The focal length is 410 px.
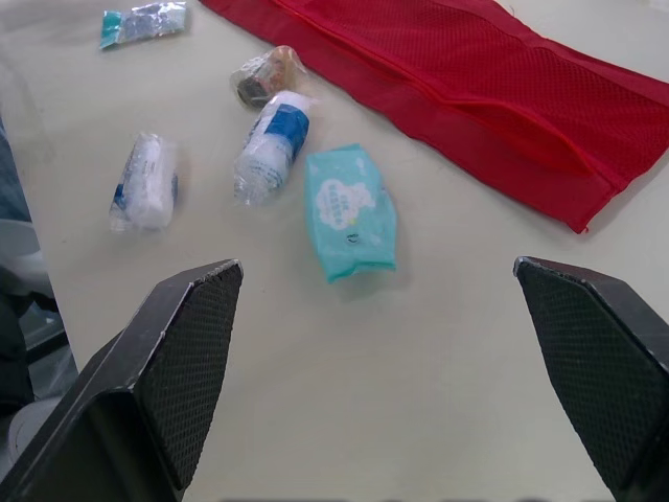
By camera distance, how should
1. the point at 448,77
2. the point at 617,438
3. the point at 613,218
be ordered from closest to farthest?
the point at 617,438, the point at 613,218, the point at 448,77

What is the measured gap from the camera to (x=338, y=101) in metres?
0.336

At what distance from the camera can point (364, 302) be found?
0.721ft

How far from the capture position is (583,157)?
10.18 inches

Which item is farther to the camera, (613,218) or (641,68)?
(641,68)

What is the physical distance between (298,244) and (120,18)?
0.399 meters

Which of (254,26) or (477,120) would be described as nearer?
(477,120)

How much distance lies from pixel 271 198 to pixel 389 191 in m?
0.079

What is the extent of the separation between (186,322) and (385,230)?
163 millimetres

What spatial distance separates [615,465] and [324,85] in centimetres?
34.2

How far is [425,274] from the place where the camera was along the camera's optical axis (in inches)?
8.95

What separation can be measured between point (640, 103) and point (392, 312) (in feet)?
0.820

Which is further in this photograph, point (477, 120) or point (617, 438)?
point (477, 120)

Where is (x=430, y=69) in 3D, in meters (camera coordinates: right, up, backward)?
(0.076, 0.149, -0.331)

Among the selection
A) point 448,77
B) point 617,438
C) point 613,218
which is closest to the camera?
point 617,438

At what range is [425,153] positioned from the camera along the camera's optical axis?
0.288 m

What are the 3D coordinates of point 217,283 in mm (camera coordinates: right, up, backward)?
(-25, -7, -85)

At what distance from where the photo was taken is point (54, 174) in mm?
311

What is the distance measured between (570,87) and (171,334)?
34.6 centimetres

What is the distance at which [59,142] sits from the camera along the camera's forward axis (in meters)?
0.336

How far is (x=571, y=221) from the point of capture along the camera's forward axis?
0.238 metres

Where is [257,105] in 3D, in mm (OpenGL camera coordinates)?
(-66, 121, -335)

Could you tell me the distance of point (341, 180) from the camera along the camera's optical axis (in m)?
0.245
